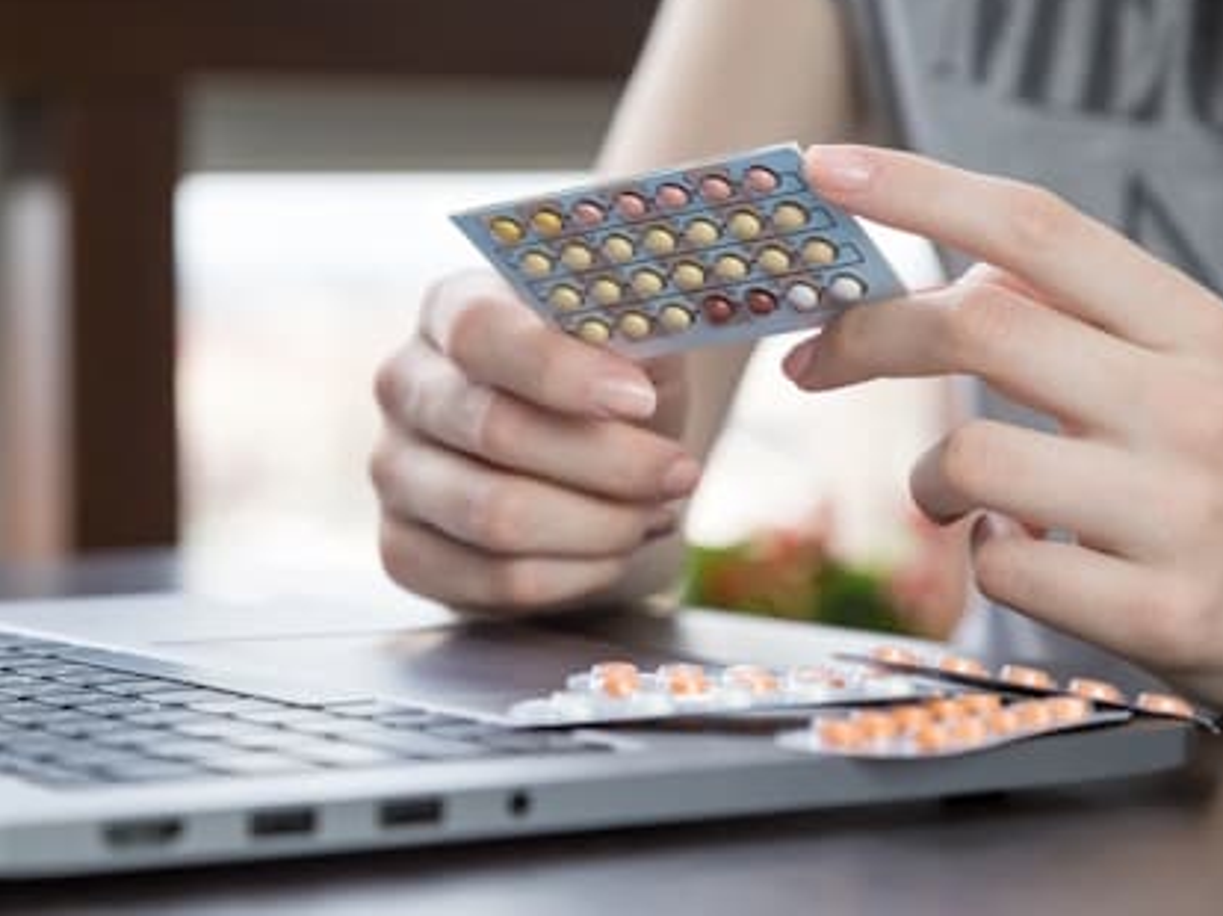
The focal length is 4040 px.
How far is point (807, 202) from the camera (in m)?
0.742
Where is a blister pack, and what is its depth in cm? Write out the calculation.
Location: (683, 252)
Opposite edges: (482, 252), (884, 258)
Apparent span = sqrt((884 - 482)**2 + (258 - 252)**2) = 402 px
Physical span ~ 7.7 cm
Distance = focal length * physical span / apparent span = 4040 * 7.7 / 402 = 77.4 cm
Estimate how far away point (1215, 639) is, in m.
0.818
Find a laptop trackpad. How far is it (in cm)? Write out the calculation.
Location: (418, 660)
Opposite edges: (158, 648), (666, 660)
Apparent span = sqrt((666 - 158)**2 + (660 - 648)**2) = 508 px
Physical span ~ 10.3 cm
Distance = focal length * physical span / apparent span = 4040 * 10.3 / 508 = 81.9 cm
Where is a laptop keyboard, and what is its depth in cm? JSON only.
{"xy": [169, 719], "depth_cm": 70.4}
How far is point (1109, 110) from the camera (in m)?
1.151
